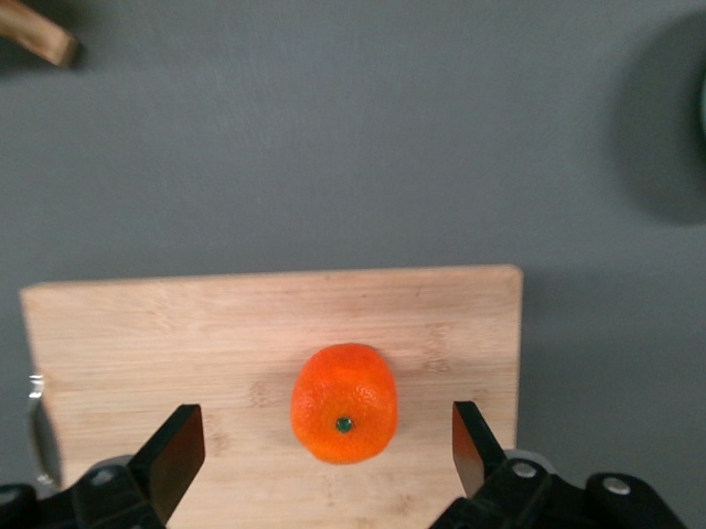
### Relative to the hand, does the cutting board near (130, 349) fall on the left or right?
left

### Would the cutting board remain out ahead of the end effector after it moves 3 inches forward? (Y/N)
Y

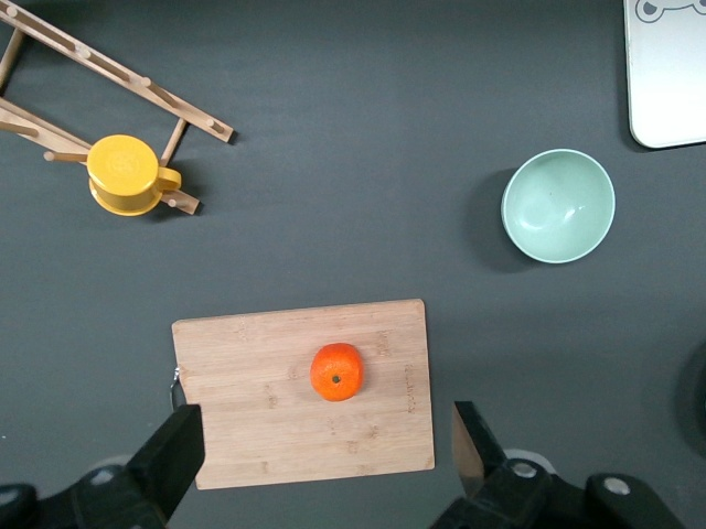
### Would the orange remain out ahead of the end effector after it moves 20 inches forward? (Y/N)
N

